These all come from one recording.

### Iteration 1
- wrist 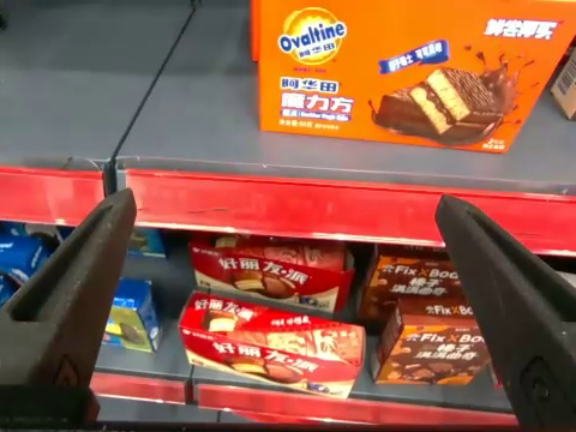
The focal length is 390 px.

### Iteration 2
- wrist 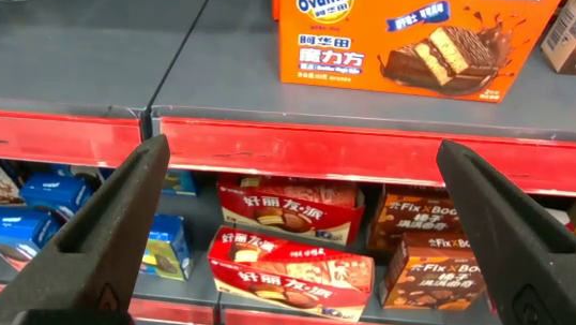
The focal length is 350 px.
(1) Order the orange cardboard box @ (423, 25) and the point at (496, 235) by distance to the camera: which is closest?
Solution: point at (496, 235)
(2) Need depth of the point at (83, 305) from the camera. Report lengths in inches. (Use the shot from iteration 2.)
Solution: 2.6
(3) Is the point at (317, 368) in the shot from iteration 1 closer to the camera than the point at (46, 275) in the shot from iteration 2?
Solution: no
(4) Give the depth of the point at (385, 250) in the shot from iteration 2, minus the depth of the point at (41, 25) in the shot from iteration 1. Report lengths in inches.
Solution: 7.9
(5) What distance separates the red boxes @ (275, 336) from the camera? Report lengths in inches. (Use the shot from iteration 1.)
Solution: 19.2
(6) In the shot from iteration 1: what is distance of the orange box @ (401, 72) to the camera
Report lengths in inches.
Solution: 9.4
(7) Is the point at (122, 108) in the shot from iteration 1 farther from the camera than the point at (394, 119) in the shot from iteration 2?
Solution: yes
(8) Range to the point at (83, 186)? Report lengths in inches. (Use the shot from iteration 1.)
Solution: 10.2
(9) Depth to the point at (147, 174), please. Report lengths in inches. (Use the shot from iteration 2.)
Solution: 4.0
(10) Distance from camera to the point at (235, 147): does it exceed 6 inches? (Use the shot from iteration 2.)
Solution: yes
